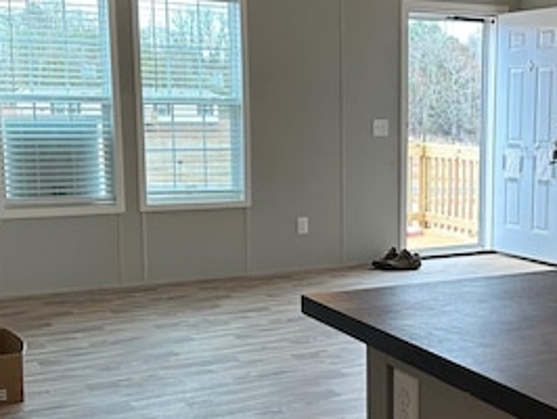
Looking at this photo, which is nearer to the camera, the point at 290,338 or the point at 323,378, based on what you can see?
the point at 323,378

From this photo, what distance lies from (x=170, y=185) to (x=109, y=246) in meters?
0.61

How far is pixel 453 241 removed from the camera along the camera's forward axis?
8.28 m

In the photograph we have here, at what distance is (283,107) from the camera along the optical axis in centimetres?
674

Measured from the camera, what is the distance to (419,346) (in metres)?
1.37

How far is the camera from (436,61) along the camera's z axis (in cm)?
929

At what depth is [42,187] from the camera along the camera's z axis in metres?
6.16

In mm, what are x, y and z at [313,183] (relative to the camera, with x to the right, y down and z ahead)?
(282, -205, 6903)

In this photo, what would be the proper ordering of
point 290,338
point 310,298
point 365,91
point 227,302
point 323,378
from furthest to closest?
1. point 365,91
2. point 227,302
3. point 290,338
4. point 323,378
5. point 310,298

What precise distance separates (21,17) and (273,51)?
5.75 feet

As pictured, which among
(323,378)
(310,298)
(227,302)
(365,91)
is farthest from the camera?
(365,91)

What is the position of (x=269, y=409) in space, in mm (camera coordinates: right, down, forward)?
(-35, 868, 3806)

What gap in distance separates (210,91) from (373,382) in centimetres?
513

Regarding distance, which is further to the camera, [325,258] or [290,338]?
[325,258]

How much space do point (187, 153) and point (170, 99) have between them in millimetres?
408

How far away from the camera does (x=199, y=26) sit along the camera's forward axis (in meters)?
6.45

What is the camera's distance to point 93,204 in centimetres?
627

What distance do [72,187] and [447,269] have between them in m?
2.92

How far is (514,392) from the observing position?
1133mm

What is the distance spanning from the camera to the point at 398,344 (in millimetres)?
1414

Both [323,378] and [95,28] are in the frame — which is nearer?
[323,378]

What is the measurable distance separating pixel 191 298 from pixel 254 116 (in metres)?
1.50

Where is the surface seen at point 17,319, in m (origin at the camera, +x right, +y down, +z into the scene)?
(-1.57, 0.67, 5.55)
